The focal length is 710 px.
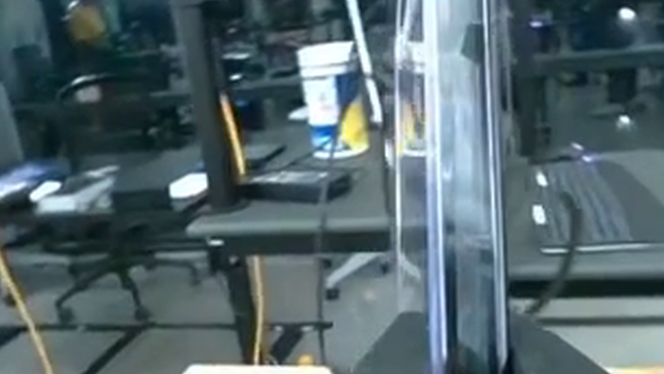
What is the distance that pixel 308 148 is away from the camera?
4.837 ft

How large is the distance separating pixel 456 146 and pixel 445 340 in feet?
0.082

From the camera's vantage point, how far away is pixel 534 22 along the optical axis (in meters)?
3.416

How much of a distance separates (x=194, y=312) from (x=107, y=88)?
1159 millimetres

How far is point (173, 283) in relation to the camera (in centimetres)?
390.7

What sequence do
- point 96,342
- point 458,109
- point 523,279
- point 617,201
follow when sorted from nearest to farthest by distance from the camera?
point 458,109 → point 523,279 → point 617,201 → point 96,342

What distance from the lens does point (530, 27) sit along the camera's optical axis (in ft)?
11.239

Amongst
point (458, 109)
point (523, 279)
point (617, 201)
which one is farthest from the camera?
point (617, 201)

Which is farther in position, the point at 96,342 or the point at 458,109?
the point at 96,342

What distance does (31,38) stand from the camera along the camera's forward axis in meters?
3.657

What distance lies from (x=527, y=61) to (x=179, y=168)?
1.859 meters

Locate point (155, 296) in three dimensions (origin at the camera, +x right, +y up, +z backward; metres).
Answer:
(-0.905, -0.573, -3.720)

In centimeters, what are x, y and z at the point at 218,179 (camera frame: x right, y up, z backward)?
(-18.5, 1.1, -119.9)

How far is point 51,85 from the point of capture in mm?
3707

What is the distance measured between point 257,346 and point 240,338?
0.070m

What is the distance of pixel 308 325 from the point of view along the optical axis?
3.004 m

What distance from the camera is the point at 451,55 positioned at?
0.308 ft

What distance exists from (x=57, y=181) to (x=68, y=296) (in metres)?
1.382

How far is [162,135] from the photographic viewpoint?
352.0 cm

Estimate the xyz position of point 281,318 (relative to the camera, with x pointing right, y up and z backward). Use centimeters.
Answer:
(-20.5, -55.7, -298.2)

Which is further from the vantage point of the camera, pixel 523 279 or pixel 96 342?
pixel 96 342

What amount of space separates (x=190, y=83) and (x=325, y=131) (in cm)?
38.0
